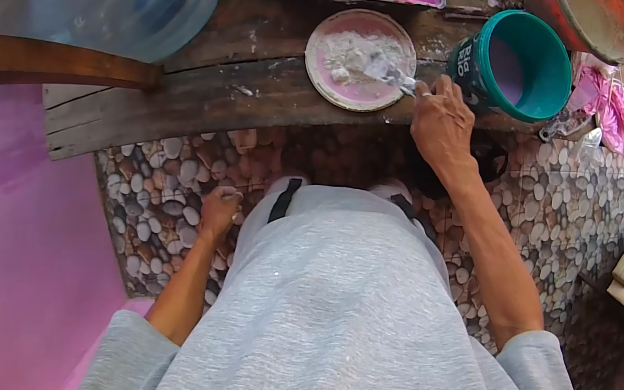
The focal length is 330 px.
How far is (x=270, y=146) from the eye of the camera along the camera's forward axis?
1.265m

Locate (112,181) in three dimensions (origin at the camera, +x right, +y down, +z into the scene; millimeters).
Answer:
(-933, -92, 1315)

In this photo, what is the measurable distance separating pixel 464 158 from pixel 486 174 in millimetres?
870

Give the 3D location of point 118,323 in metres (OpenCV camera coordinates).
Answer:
(-0.183, 0.111, 0.244)

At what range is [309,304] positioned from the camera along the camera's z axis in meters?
0.236

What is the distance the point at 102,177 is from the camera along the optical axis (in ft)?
4.265

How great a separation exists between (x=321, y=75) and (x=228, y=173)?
85.7 centimetres

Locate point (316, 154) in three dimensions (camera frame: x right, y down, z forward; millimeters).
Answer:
(16, -162, 1295)

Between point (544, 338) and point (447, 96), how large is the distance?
0.986 ft

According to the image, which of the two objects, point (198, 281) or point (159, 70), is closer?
point (198, 281)

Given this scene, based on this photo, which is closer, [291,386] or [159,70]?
[291,386]

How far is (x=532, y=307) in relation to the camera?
0.968ft

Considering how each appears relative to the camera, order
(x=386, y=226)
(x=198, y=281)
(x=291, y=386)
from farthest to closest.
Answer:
(x=198, y=281)
(x=386, y=226)
(x=291, y=386)

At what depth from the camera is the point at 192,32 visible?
1.520ft

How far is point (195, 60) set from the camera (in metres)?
0.516

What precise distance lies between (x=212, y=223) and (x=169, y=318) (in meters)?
0.195

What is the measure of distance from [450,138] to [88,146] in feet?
2.208

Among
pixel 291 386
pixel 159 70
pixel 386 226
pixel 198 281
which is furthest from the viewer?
pixel 159 70

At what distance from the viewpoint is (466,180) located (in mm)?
345

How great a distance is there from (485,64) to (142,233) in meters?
1.469

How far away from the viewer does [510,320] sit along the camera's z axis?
1.002 feet

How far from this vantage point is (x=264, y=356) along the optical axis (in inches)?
7.40
